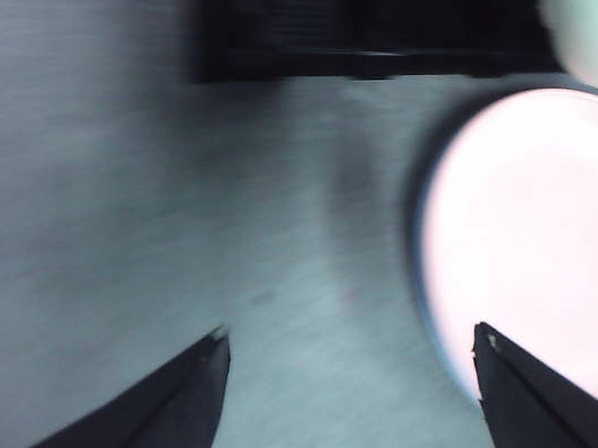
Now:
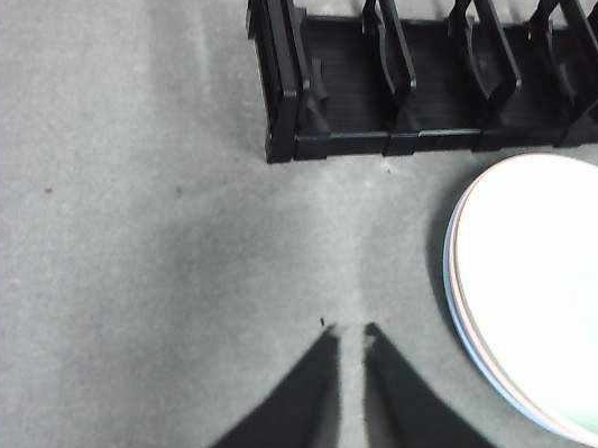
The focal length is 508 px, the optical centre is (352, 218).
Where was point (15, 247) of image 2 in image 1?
out of view
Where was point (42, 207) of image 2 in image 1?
out of view
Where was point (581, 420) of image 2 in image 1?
hidden
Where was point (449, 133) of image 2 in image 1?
[442, 53]
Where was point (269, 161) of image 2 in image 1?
[202, 80]
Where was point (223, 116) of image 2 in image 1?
[134, 10]
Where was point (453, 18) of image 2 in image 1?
out of view
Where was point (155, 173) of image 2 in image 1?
[33, 92]
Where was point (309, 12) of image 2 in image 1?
out of view
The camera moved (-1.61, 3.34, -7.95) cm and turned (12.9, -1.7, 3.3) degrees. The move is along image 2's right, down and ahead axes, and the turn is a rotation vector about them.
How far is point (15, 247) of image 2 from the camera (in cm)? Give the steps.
In image 1: out of view, so can't triangulate
Estimated depth ≈ 28.9 cm
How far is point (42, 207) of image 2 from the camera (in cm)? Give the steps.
In image 1: out of view, so can't triangulate
Estimated depth ≈ 30.1 cm
